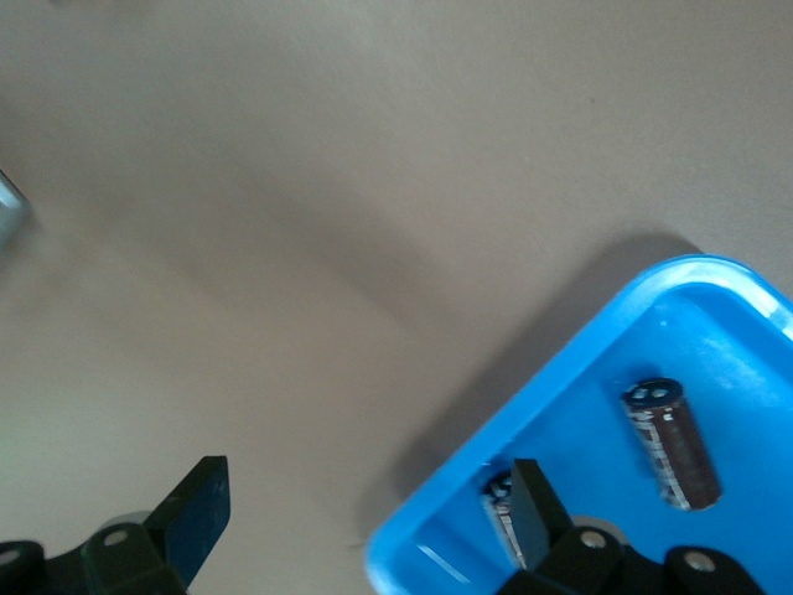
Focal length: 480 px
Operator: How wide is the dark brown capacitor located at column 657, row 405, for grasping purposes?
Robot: 0.025 metres
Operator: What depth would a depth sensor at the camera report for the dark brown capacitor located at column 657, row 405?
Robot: 0.230 metres
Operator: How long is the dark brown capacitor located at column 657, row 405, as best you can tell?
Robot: 0.068 metres
